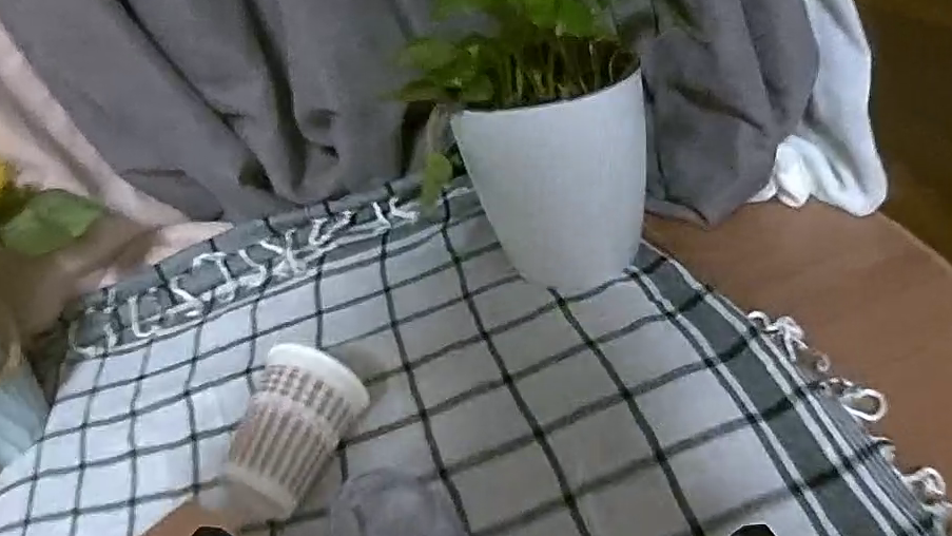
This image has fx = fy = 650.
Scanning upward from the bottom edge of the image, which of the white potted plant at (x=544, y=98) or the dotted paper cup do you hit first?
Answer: the dotted paper cup
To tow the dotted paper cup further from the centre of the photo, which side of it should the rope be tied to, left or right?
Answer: left
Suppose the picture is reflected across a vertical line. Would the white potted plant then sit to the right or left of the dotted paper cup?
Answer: left
